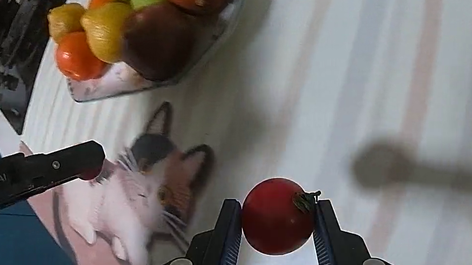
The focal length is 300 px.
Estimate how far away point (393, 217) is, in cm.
17.2
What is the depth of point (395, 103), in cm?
18.5
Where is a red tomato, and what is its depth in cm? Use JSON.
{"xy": [276, 208], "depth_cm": 11.7}
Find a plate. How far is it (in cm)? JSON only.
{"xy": [119, 80], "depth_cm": 29.3}
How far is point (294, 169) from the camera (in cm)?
20.5
